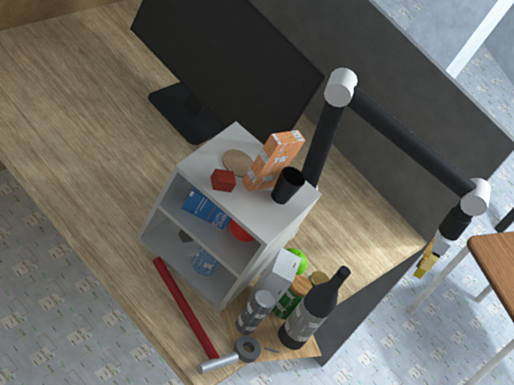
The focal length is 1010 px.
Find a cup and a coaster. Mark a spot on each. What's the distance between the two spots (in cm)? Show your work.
Cup: at (287, 184), depth ≈ 243.6 cm
Coaster: at (237, 162), depth ≈ 252.3 cm
Offset in the image plane ≈ 13.6 cm
Depth offset = 252.3 - 243.6 = 8.7 cm
Straight-line distance = √(offset in the image plane² + depth offset²) = √(13.6² + 8.7²) = 16.1 cm
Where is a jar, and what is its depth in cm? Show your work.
Location: (292, 297)
Opposite edges: (279, 317), (305, 277)
Apparent span = √((305 - 279)² + (317 - 277)²) = 48 px
Actual span ≈ 12.8 cm
Depth = focal length × actual span / apparent span = 1010 × 12.8 / 48 = 269.3 cm
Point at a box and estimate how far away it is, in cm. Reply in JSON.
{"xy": [273, 160], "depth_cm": 240.8}
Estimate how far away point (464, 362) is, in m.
3.910
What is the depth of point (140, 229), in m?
2.597
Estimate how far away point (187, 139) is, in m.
2.940
